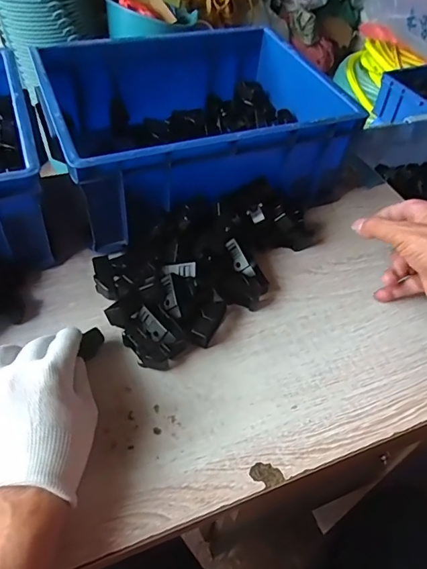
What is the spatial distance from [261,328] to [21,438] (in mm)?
244

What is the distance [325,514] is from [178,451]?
0.819 meters

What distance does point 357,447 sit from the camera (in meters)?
0.394

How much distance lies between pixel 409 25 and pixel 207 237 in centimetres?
141.6

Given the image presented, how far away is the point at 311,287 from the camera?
0.508m

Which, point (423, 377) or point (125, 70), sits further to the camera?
point (125, 70)

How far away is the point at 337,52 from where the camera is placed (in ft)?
7.991

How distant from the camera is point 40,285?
1.604ft

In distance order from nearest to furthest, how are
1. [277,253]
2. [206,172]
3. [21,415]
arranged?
[21,415] → [206,172] → [277,253]

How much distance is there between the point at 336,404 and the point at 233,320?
0.431 feet

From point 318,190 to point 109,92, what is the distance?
0.317 meters

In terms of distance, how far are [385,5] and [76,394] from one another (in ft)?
5.825

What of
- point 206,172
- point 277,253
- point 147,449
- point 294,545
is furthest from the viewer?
point 294,545

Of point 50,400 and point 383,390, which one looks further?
point 383,390

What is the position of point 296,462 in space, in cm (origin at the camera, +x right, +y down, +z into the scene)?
(7.0, 15.0, 38.3)

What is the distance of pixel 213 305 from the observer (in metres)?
0.462

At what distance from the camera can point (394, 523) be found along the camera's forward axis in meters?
0.641

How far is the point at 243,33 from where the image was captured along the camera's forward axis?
652 mm

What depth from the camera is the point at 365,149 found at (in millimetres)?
905

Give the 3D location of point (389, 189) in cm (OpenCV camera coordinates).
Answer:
(24.6, -13.3, 63.7)

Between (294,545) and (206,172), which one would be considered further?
(294,545)

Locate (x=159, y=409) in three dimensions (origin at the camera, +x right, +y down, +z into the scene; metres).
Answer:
(-0.048, 0.111, 0.405)

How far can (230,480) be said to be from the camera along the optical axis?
370 millimetres
